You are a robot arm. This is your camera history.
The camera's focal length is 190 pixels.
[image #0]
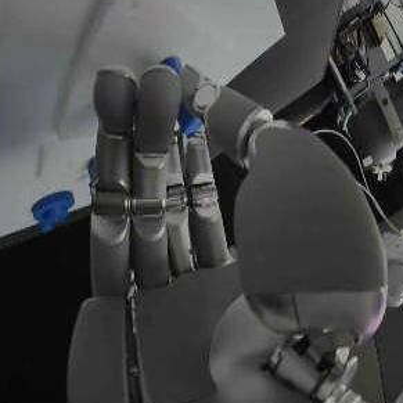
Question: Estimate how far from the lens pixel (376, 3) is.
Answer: 45.2 cm

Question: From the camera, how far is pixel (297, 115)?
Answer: 108.8 cm

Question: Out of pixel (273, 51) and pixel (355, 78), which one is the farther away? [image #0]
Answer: pixel (355, 78)

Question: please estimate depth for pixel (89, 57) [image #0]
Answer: 7.5 cm

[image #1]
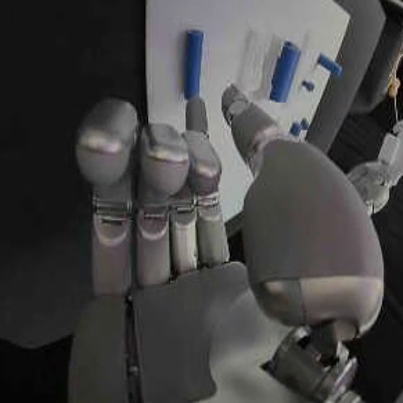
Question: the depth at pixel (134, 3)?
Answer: 9.7 cm

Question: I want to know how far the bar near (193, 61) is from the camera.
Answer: 13.0 cm

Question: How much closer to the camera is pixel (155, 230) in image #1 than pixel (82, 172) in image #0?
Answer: 9.3 cm

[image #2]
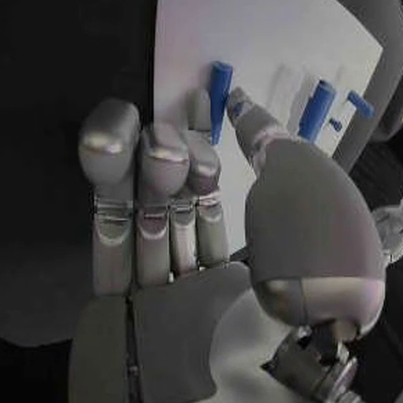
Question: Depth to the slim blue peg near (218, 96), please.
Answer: 11.0 cm

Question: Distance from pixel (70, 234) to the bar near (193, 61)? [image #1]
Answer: 21.1 cm

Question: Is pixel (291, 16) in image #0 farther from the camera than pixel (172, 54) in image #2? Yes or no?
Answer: yes

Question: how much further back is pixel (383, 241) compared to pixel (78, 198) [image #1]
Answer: 69.8 cm

